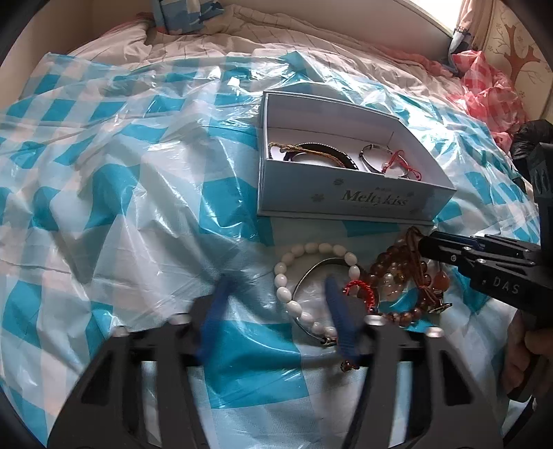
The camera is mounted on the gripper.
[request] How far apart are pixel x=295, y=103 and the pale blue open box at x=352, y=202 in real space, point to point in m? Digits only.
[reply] 0.141
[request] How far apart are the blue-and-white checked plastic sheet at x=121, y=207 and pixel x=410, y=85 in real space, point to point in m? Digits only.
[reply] 0.871
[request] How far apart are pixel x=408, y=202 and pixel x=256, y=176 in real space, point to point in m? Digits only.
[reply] 0.131
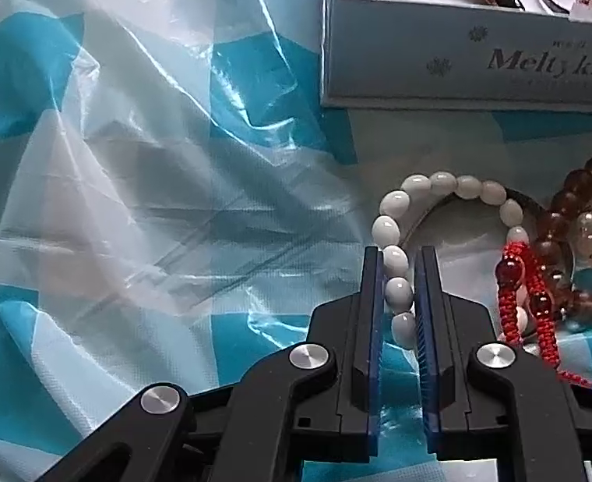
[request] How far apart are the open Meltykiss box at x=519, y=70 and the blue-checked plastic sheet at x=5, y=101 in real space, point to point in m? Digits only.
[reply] 0.196
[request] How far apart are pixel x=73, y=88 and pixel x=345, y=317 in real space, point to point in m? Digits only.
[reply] 0.120
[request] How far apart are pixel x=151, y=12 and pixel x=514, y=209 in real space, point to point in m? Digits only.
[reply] 0.161
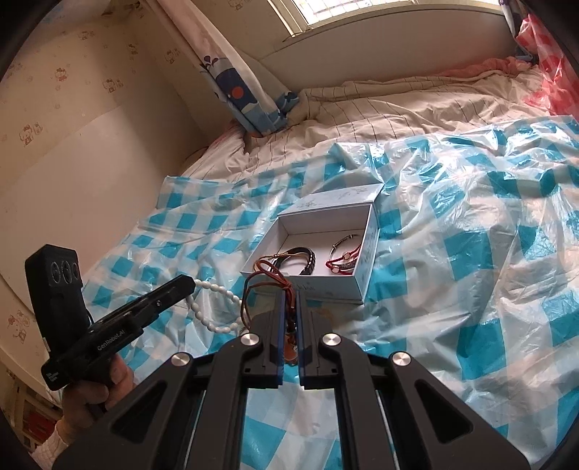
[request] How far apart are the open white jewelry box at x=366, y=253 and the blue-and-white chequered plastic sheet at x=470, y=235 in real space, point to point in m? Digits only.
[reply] 0.134
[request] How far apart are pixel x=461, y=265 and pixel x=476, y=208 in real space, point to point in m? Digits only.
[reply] 0.089
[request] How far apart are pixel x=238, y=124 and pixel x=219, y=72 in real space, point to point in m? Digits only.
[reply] 0.277
